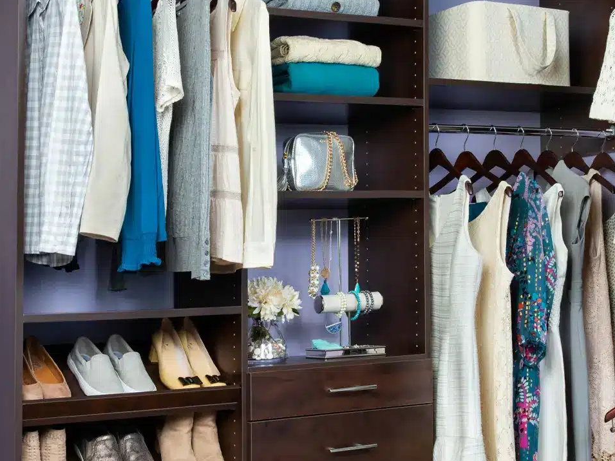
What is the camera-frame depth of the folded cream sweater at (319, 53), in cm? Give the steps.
Edge pixels: (271, 50), (381, 53)
Real size parallel to the image plane ~ 31.8 cm
Size in the image = sqrt((381 - 271)**2 + (53 - 50)**2) = 110 px
Focal length ~ 900 px
Distance = focal length * real size / size in the image = 900 * 31.8 / 110 = 260.2 cm
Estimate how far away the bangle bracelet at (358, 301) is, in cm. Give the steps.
Edge pixels: (357, 282), (355, 320)
Real size parallel to the image plane ~ 11.4 cm
Size in the image = sqrt((357 - 355)**2 + (320 - 282)**2) = 38 px
Distance = focal length * real size / size in the image = 900 * 11.4 / 38 = 270.0 cm
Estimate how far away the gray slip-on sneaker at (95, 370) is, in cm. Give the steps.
Edge pixels: (78, 337), (111, 394)
Real size parallel to the image plane ~ 16.9 cm
Size in the image = sqrt((111 - 78)**2 + (394 - 337)**2) = 66 px
Distance = focal length * real size / size in the image = 900 * 16.9 / 66 = 230.5 cm
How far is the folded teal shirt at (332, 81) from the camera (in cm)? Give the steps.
Edge pixels: (272, 76), (379, 81)
Real size parallel to the image plane ~ 31.1 cm
Size in the image = sqrt((379 - 272)**2 + (81 - 76)**2) = 107 px
Distance = focal length * real size / size in the image = 900 * 31.1 / 107 = 261.6 cm
